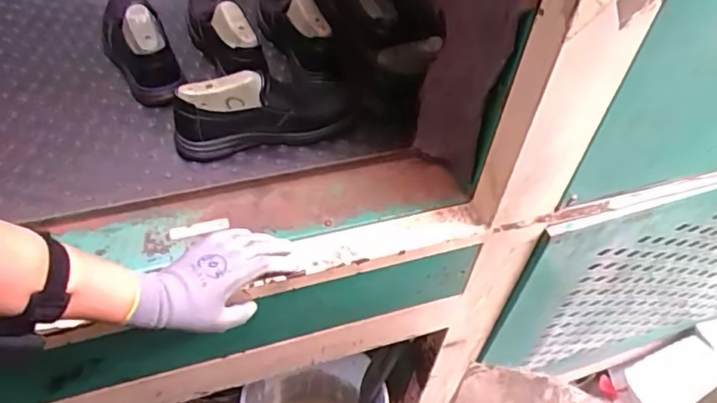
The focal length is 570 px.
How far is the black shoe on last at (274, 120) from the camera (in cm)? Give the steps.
Edge pixels: (173, 132), (352, 102)
True span ≈ 26.2 cm
Span in pixels = √((352 − 173)² + (132 − 102)²) = 181 px
Depth = focal length × true span / span in pixels = 570 × 26.2 / 181 = 82.5 cm
